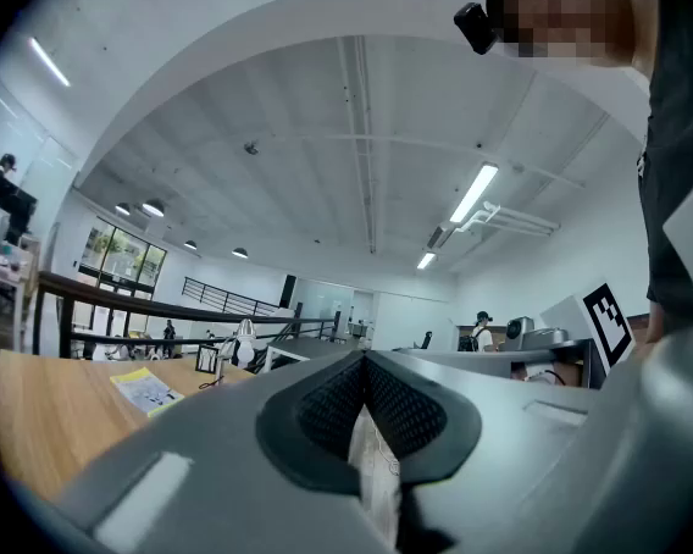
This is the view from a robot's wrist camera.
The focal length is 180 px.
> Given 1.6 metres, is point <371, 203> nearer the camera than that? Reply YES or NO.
NO
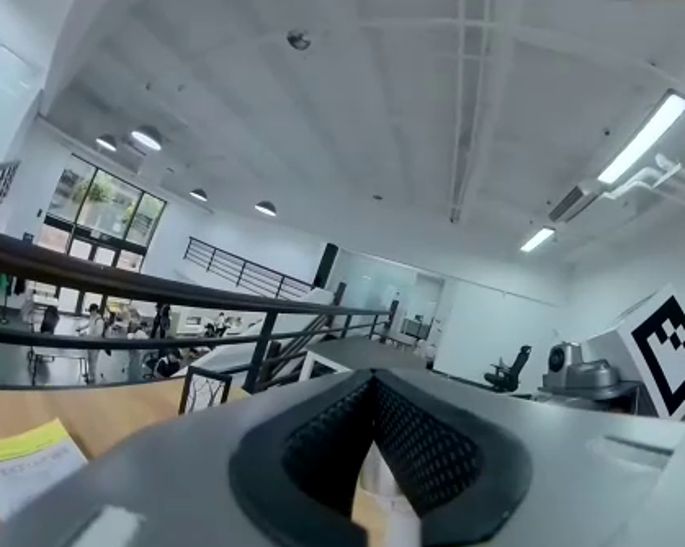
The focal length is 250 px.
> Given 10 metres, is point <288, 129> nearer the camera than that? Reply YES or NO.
YES
